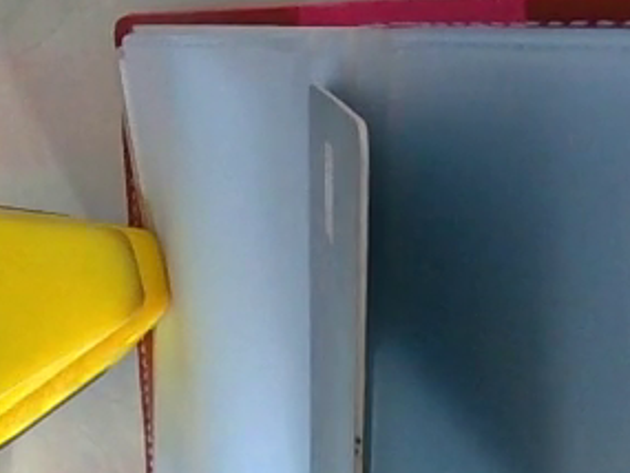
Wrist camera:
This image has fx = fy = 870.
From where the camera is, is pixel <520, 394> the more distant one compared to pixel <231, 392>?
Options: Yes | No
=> No
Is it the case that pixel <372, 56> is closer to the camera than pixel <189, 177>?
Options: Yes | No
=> Yes
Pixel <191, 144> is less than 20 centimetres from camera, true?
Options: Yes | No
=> Yes
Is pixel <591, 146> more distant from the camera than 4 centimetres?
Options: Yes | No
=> Yes
